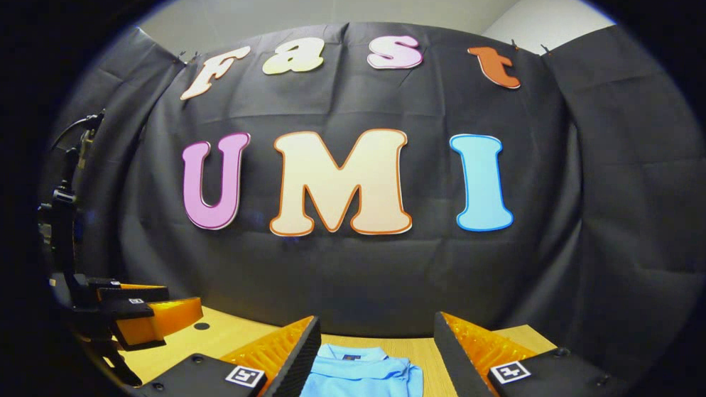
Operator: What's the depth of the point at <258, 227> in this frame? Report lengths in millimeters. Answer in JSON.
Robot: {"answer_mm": 556}
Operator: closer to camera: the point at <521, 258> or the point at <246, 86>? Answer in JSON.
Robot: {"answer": "point at <521, 258>"}
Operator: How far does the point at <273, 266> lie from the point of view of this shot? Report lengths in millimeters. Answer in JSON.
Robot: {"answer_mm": 552}
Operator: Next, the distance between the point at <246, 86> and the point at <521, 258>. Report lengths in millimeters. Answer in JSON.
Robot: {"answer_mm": 1014}
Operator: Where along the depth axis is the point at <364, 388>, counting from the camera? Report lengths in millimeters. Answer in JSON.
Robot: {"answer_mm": 276}
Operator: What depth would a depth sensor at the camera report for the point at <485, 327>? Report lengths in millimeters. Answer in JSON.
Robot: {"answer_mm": 471}
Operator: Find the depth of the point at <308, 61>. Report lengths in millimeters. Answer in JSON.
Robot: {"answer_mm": 614}
